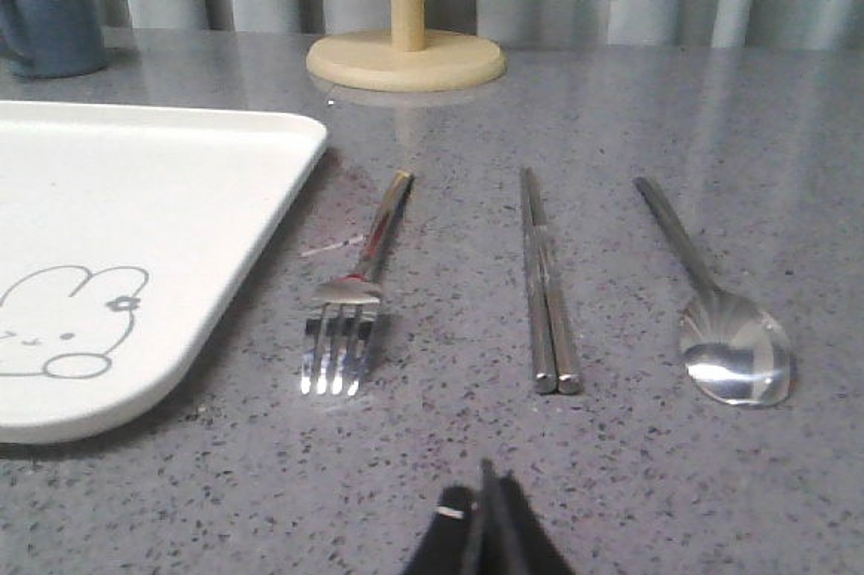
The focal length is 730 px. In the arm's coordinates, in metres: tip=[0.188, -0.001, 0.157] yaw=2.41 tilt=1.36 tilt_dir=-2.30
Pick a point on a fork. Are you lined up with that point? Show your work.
Fork: at (354, 290)
Spot straight below the gripper: below the picture
Error right in the picture ≈ -0.045 m
Error up in the picture ≈ 0.140 m
Picture right, in the arm's axes = (cos(yaw), sin(yaw)) = (cos(2.41), sin(2.41)) = (-0.744, 0.668)
Picture up, in the arm's axes = (-sin(yaw), cos(yaw)) = (-0.668, -0.744)
Move = error right × picture right + error up × picture up = -0.045 × (-0.744, 0.668) + 0.140 × (-0.668, -0.744) = (-0.060, -0.134) m
Target = tip + move = (0.188, -0.001) + (-0.060, -0.134) = (0.128, -0.135) m
Distance to move = √((-0.060)² + (-0.134)²) = 0.147 m
Lined up (within 0.02 m)? 0.147 ≥ 0.02, so no
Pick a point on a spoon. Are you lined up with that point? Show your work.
Spoon: at (714, 305)
Spot straight below the gripper: below the picture
Error right in the picture ≈ 0.085 m
Error up in the picture ≈ 0.158 m
Picture right, in the arm's axes = (cos(yaw), sin(yaw)) = (cos(2.41), sin(2.41)) = (-0.744, 0.668)
Picture up, in the arm's axes = (-sin(yaw), cos(yaw)) = (-0.668, -0.744)
Move = error right × picture right + error up × picture up = 0.085 × (-0.744, 0.668) + 0.158 × (-0.668, -0.744) = (-0.169, -0.061) m
Target = tip + move = (0.188, -0.001) + (-0.169, -0.061) = (0.019, -0.062) m
Distance to move = √((-0.169)² + (-0.061)²) = 0.180 m
Lined up (within 0.02 m)? 0.180 ≥ 0.02, so no
